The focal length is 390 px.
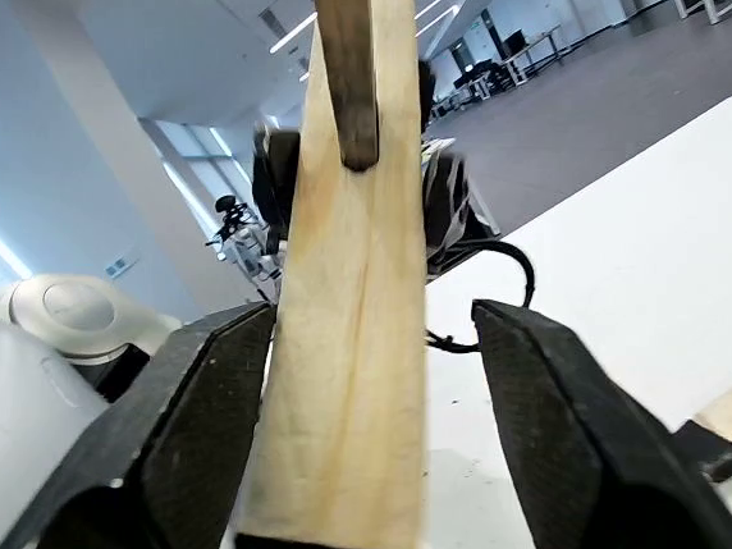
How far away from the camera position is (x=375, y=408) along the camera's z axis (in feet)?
0.28

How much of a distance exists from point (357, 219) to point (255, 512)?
0.07 metres

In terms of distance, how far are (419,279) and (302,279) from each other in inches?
1.19

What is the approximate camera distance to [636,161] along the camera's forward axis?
2.048 ft

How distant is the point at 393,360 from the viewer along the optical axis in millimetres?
90

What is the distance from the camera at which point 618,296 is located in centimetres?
39.6

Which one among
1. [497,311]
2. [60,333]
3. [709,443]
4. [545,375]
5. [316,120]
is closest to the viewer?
[545,375]

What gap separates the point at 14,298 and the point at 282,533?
0.30 meters

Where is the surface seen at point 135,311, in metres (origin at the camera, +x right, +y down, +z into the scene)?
(-0.187, 0.030, 0.321)

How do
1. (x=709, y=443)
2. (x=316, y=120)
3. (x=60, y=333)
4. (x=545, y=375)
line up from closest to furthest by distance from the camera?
(x=545, y=375) → (x=316, y=120) → (x=709, y=443) → (x=60, y=333)

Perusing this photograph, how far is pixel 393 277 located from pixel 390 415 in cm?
3.3

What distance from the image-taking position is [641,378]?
30.2 cm

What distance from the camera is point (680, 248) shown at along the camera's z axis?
1.300 ft

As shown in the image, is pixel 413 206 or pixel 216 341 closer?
pixel 216 341

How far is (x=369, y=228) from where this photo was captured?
0.10 meters

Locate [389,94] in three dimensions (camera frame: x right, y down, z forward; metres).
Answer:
(0.007, -0.054, 0.118)

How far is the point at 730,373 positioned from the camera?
10.31 inches

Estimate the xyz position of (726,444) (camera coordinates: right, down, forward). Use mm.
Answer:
(206, 97, 211)

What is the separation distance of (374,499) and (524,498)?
2.9 cm

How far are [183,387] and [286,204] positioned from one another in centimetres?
7.9

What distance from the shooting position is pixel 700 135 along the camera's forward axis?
0.57 m

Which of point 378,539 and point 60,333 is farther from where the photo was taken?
point 60,333

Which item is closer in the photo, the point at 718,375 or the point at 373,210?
the point at 373,210
